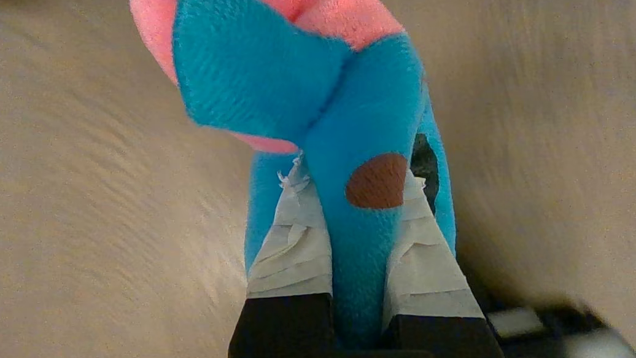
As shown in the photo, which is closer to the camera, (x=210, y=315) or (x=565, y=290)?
(x=210, y=315)

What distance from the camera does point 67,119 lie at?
532 millimetres

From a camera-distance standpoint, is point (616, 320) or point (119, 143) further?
point (616, 320)

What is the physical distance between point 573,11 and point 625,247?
523mm

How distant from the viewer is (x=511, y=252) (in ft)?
2.59

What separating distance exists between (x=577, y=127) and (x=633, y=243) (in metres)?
0.33

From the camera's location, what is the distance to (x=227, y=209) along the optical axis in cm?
62.6

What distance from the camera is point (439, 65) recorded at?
2.075 ft

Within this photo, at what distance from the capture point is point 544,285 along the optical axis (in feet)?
2.74

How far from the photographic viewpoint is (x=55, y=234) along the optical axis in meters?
0.58

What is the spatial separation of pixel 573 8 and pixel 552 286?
1.777 ft

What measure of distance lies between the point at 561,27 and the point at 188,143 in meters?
0.63

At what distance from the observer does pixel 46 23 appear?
19.38 inches

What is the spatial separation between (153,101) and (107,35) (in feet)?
0.32

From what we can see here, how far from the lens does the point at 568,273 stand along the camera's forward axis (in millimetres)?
839

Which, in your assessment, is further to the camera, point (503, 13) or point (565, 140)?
point (565, 140)

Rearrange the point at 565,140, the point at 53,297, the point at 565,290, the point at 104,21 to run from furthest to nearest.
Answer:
the point at 565,290 → the point at 565,140 → the point at 53,297 → the point at 104,21

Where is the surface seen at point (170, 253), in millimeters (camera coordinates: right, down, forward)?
(-235, 119, 628)

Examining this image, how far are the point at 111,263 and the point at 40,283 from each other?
0.11 m

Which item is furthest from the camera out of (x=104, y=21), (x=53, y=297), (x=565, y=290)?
(x=565, y=290)

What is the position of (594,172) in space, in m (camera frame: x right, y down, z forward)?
(0.535, -0.012, 0.779)

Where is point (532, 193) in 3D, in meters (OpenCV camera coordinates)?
(0.404, 0.027, 0.759)

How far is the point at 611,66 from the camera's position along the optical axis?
0.71 m
